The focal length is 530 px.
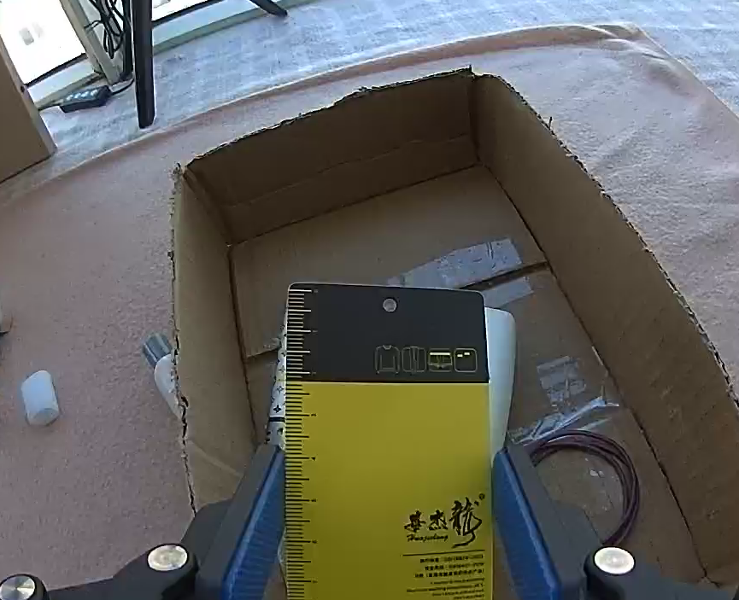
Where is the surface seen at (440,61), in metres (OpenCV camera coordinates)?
(0.053, -0.183, 0.374)

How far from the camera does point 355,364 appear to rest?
121mm

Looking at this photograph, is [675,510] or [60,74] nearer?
[675,510]

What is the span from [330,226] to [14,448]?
228 mm

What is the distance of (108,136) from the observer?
16.56 inches

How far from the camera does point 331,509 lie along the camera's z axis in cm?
11.1

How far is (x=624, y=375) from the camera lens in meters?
0.20

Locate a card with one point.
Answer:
[388,481]

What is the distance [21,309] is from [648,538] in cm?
38.9

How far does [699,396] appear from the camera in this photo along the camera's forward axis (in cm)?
15.2

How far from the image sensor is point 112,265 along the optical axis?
31.4 centimetres

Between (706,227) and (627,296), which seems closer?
(627,296)

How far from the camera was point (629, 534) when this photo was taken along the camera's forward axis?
169mm

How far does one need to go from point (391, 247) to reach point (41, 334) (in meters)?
0.23

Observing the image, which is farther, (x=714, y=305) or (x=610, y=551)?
(x=714, y=305)

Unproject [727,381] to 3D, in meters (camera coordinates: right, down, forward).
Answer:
(0.112, 0.024, 0.137)

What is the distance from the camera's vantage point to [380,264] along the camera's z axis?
0.870 feet

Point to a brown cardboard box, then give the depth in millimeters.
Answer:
(667, 329), 165 millimeters

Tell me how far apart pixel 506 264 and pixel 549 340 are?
4.5cm
